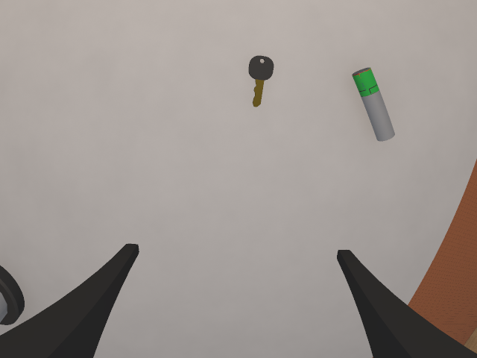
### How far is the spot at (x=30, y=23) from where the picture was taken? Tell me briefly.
About 8.7 in from the camera.

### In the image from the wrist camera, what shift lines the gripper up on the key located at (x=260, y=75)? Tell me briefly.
0.6 in right and 3.5 in up, roughly.

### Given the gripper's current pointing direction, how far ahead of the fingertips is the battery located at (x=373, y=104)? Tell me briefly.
About 4.7 in.

